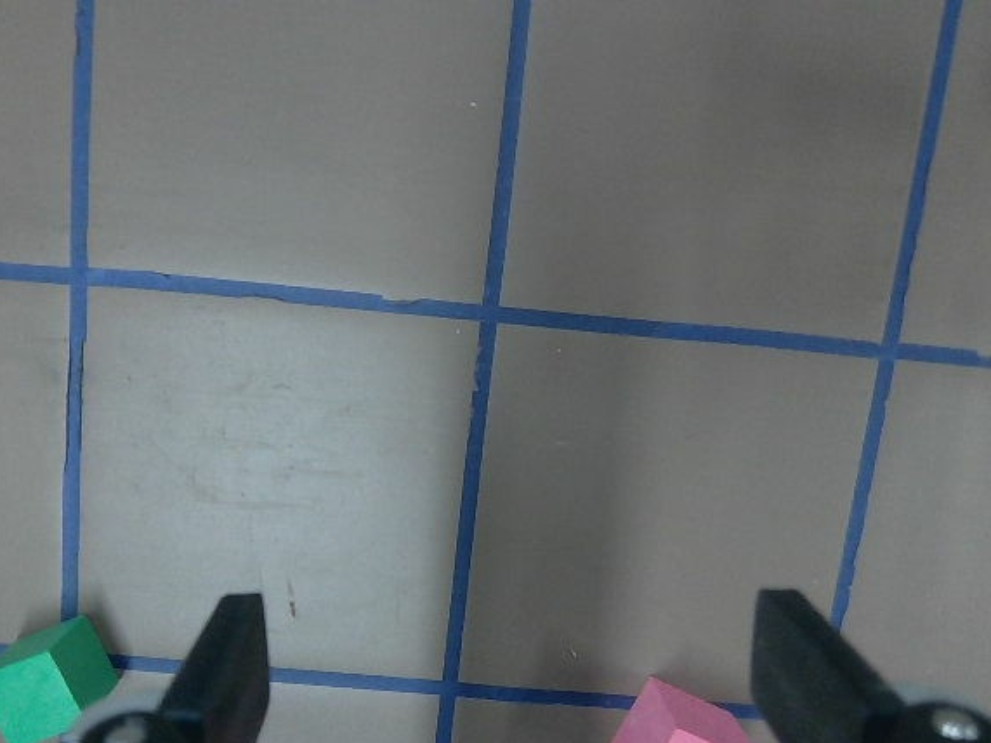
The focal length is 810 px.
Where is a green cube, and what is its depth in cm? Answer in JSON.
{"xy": [37, 686], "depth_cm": 45.1}
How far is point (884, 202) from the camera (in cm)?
46.7
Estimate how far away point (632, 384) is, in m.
0.480
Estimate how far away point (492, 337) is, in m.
0.473
